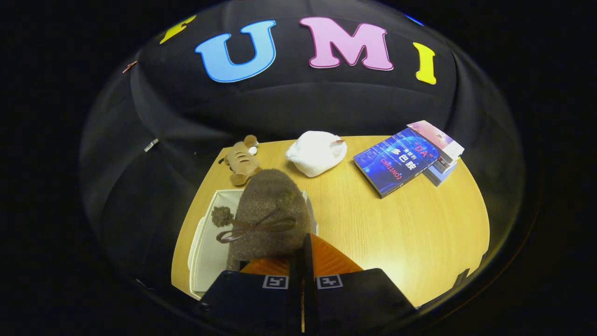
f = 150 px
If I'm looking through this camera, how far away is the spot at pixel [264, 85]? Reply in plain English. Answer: Along the camera's viewing axis, the spot at pixel [264, 85] is 486 mm out.
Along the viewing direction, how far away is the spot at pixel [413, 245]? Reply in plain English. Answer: The distance from the camera to the spot at pixel [413, 245] is 270 mm.
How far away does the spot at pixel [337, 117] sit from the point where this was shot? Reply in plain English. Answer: The estimated depth of the spot at pixel [337, 117] from the camera is 612 mm.
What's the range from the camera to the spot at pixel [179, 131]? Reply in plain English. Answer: The distance between the lens and the spot at pixel [179, 131] is 606 mm.
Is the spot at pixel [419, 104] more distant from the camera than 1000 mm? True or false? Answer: False.
